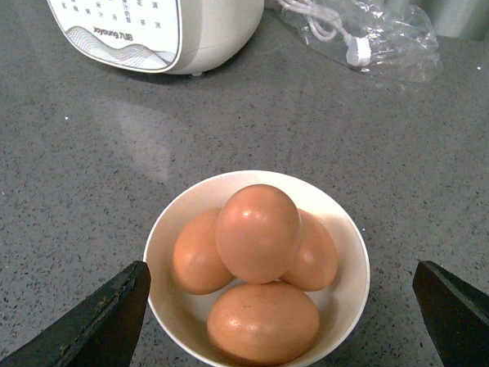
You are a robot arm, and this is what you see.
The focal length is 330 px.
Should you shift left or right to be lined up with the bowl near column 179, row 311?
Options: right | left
left
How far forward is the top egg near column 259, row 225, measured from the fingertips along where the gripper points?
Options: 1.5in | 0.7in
1.5in
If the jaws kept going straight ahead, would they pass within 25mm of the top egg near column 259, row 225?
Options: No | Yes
Yes
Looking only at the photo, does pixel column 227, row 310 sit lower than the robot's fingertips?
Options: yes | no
yes
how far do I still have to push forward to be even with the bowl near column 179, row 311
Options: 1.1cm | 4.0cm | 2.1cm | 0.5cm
4.0cm
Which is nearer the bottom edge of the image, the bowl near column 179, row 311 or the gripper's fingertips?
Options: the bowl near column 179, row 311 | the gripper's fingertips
the bowl near column 179, row 311
